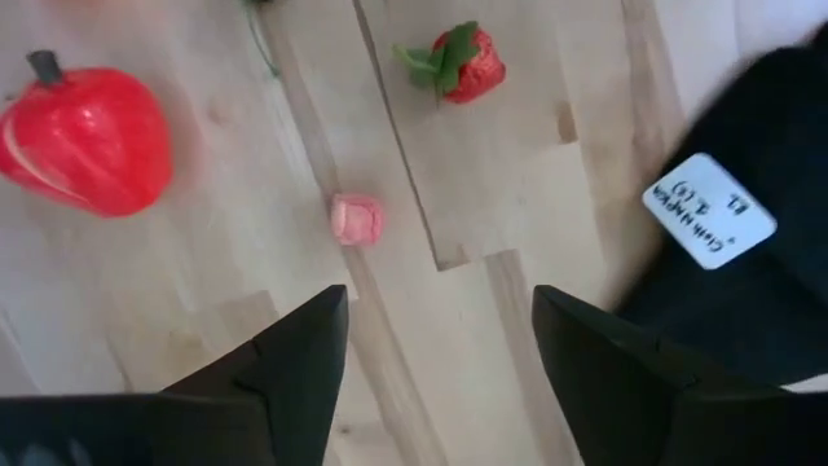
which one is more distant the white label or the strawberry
Depth comparison of the white label and the strawberry: the farther is the white label.
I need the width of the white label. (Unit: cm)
A grasp on the white label requires a jaw opening of about 5.1 cm.
